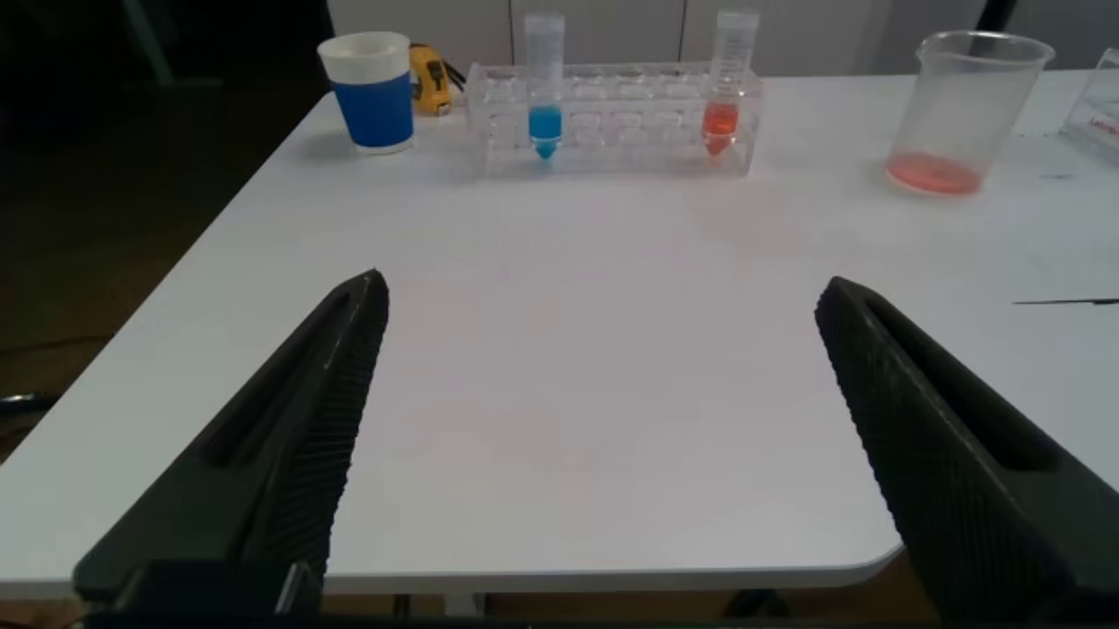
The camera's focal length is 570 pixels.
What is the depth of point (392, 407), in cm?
29.3
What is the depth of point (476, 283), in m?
0.37
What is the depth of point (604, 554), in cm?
23.0
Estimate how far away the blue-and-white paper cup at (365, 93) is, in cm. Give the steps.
Actual size: about 10.6 cm
Opposite edges: (364, 34), (367, 152)
Size in the image = sqrt((367 - 364)^2 + (152 - 34)^2) = 118 px
Depth = focal length * actual size / size in the image = 570 * 10.6 / 118 = 51.2 cm
